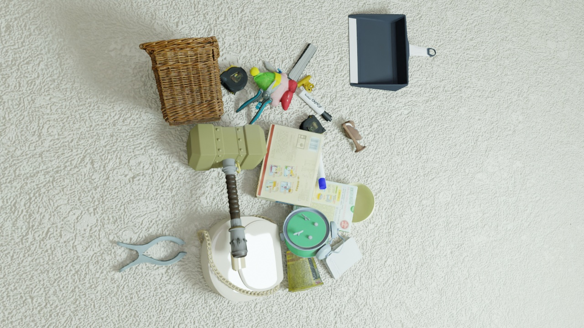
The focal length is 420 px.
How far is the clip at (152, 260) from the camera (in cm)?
103.2
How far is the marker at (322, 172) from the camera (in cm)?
119.4
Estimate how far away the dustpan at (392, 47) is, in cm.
132.9
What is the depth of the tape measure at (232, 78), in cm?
114.8
